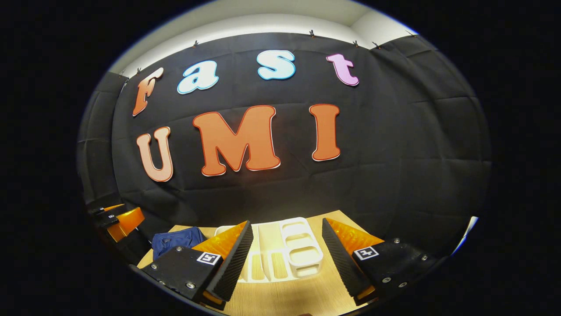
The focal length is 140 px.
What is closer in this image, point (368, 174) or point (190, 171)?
point (190, 171)

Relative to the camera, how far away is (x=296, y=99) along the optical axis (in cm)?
60.0

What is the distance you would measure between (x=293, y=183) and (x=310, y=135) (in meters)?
0.28

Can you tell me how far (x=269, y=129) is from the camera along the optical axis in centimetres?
59.5

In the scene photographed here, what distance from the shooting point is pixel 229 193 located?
0.63 meters

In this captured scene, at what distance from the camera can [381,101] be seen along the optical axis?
0.67 meters

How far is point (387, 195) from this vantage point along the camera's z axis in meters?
0.82

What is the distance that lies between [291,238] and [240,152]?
1.446 feet

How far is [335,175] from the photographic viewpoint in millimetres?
723

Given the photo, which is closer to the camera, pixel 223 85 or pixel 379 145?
pixel 223 85

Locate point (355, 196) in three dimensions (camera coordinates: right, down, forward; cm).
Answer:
(47.9, 25.4, 78.4)

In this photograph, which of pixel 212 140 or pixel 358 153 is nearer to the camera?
pixel 212 140

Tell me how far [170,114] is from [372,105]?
115.2 centimetres

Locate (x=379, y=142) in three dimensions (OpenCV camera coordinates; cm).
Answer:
(64.2, -14.2, 74.0)

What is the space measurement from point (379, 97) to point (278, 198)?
964 millimetres

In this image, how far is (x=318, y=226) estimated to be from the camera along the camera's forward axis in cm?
65.6

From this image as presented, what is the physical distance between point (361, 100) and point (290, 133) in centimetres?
53.4

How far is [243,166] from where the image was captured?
2.003ft

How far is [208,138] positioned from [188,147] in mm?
115

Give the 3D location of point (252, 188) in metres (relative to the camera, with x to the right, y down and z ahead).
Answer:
(-0.133, 0.142, 0.642)

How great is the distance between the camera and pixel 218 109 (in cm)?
53.4
